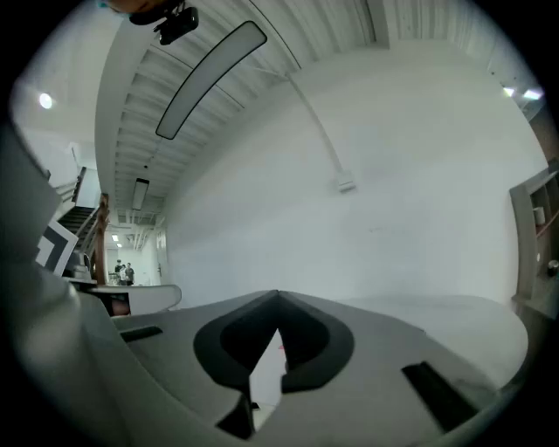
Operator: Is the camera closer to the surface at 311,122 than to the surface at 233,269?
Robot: yes
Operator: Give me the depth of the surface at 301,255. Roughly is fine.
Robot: 72 cm, roughly.
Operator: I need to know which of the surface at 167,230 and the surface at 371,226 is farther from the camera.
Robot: It's the surface at 167,230.
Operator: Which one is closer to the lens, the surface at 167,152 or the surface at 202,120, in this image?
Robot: It's the surface at 202,120.
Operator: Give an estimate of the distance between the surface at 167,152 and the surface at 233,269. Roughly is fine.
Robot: 180 cm
